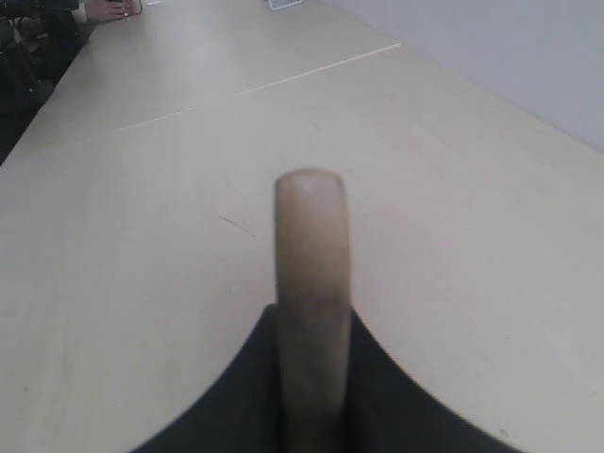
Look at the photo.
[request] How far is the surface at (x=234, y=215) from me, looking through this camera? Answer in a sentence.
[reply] The distance from the camera to the surface at (x=234, y=215) is 484mm.
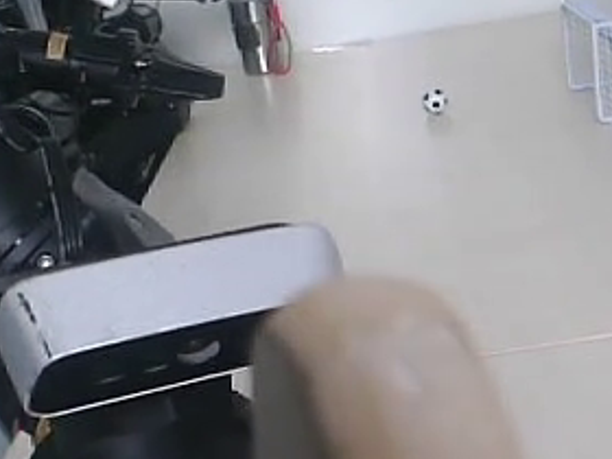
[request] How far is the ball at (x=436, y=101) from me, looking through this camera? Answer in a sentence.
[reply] The distance from the camera to the ball at (x=436, y=101) is 1369mm.
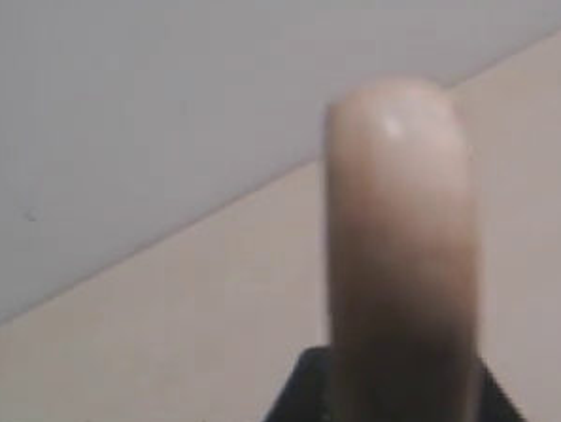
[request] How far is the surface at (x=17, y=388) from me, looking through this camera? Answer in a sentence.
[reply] The distance from the camera to the surface at (x=17, y=388) is 416mm.
